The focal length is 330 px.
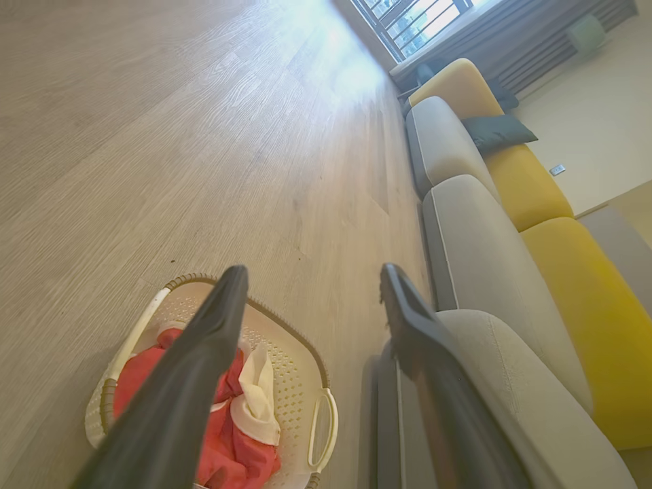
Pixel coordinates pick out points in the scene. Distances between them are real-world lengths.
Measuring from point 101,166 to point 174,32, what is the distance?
0.607m

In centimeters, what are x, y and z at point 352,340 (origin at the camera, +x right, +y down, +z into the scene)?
(6.9, 25.5, 89.1)

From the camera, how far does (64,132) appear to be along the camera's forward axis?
558mm

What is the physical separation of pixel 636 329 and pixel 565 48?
10.916 feet

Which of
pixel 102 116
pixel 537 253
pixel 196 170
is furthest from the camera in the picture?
pixel 537 253

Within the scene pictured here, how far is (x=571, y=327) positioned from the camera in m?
1.569

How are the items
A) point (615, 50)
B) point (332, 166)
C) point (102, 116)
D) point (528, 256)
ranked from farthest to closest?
1. point (615, 50)
2. point (528, 256)
3. point (332, 166)
4. point (102, 116)

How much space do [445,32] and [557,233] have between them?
8.844 ft

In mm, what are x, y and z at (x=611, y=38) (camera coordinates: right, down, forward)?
(2964, -2139, 3244)

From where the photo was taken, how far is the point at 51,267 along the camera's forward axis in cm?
45.6

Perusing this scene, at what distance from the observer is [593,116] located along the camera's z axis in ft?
8.986

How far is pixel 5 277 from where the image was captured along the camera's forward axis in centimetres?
41.0

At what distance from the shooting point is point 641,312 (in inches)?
58.32

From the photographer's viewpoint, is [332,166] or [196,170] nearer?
[196,170]

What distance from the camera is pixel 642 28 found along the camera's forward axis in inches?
119.13

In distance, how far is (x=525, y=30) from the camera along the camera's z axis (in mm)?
3299

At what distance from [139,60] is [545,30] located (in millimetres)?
4094

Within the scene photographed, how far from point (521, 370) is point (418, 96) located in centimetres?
286.8

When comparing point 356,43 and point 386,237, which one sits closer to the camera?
point 386,237

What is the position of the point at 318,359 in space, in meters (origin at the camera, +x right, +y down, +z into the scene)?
(-0.013, 0.187, 0.546)

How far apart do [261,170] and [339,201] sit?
37.1 cm

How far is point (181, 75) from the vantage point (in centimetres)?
87.7

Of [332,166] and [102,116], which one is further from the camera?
[332,166]
